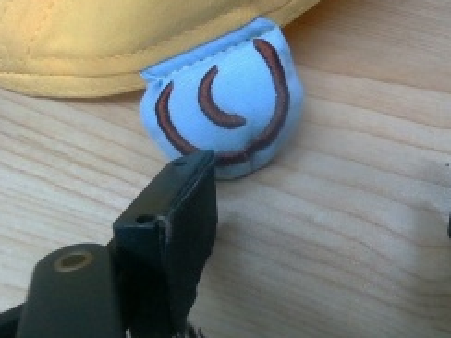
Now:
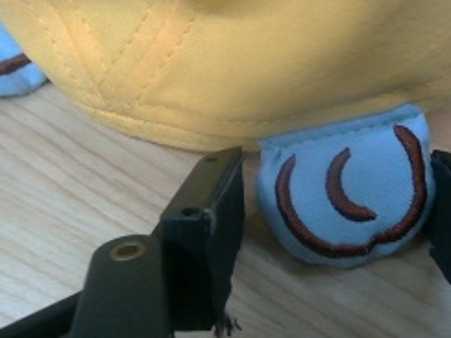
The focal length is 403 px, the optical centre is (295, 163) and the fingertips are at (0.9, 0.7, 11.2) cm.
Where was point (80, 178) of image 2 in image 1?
out of view
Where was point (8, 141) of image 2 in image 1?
out of view
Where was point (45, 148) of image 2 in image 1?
out of view
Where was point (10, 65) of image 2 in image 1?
out of view
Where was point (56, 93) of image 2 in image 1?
out of view
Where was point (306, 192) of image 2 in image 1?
[182, 109]
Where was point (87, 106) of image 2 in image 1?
out of view
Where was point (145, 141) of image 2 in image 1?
[46, 98]
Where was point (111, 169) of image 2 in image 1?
[15, 126]
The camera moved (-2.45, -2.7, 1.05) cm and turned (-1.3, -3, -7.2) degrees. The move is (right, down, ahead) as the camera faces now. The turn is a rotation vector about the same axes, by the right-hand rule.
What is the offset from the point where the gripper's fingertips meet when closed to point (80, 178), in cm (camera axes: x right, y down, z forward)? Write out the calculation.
Same point in image 1: out of view, so can't triangulate
Depth ≈ 11.8 cm
Right of the camera = (x - centre x) * depth / focal length = (80 - 295) * 11.8 / 403 = -6.3 cm
Down from the camera = (y - centre y) * depth / focal length = (178 - 163) * 11.8 / 403 = 0.4 cm
From the fingertips = (right, down, depth) - fingertips = (-6.3, 0.4, 11.8) - (0.9, 0.7, 11.2) = (-7.2, -0.3, 0.6) cm
Between the fingers? no
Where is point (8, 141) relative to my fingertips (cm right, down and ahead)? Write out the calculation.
Same point in image 1: out of view, so can't triangulate
Depth ≈ 12.4 cm
Right of the camera = (x - centre x) * depth / focal length = (8 - 295) * 12.4 / 403 = -8.8 cm
Down from the camera = (y - centre y) * depth / focal length = (141 - 163) * 12.4 / 403 = -0.7 cm
From the fingertips = (right, down, depth) - fingertips = (-8.8, -0.7, 12.4) - (0.9, 0.7, 11.2) = (-9.7, -1.4, 1.2) cm
Between the fingers? no
